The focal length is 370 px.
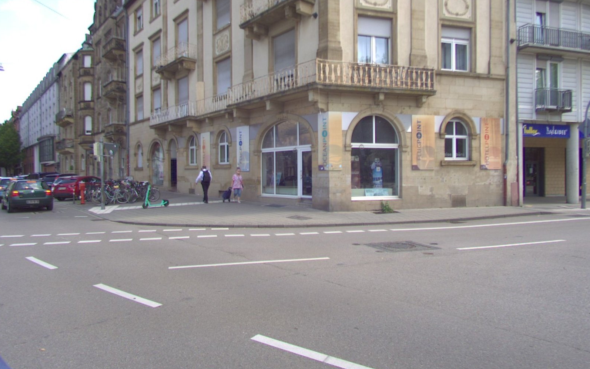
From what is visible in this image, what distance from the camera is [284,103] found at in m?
15.5

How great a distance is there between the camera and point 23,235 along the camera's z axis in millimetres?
10756

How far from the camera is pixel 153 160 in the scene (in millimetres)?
28090

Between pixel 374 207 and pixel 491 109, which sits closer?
pixel 374 207

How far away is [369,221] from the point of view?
1354cm

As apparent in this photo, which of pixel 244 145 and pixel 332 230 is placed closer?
pixel 332 230

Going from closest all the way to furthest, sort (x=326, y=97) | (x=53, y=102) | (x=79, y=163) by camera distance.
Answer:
(x=326, y=97)
(x=79, y=163)
(x=53, y=102)

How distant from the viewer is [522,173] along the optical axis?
17408 mm

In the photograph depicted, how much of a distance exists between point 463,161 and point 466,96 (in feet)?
8.89

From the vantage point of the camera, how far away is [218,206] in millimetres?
17991

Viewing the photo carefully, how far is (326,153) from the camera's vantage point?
14.3m

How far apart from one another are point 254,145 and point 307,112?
12.6ft

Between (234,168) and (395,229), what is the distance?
31.7 feet

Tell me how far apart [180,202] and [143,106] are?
11.9 metres

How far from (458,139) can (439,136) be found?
118cm

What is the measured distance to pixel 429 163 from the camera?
15552mm

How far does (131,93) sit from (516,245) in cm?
3041

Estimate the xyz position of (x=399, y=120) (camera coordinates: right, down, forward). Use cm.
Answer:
(422, -252, 1506)

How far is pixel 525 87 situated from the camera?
17.4 meters

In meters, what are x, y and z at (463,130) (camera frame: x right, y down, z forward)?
(8.69, -2.74, 19.37)

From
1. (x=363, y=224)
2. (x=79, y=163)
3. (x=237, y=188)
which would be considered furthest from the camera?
(x=79, y=163)

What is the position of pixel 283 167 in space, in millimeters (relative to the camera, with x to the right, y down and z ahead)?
(-611, -907, 19833)

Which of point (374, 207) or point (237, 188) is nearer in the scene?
point (374, 207)
